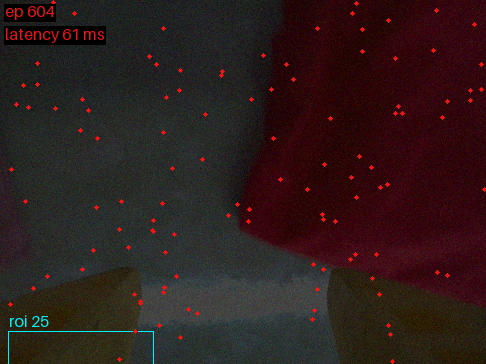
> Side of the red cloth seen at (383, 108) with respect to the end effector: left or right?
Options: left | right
right
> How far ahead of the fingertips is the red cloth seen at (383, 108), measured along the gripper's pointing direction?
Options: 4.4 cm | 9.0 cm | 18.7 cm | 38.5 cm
9.0 cm
